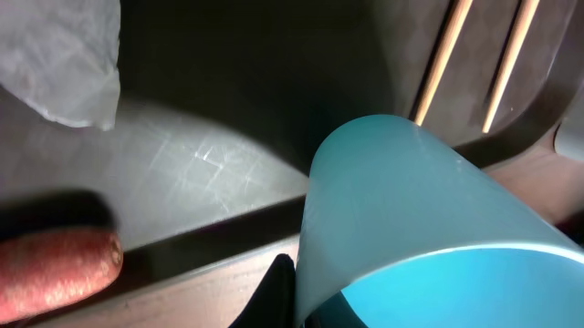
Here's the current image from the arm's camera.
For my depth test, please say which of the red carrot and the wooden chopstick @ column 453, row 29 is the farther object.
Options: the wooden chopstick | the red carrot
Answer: the wooden chopstick
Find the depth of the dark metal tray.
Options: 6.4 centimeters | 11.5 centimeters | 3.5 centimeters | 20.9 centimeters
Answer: 11.5 centimeters
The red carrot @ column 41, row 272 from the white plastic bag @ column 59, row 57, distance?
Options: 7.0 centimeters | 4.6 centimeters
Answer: 7.0 centimeters
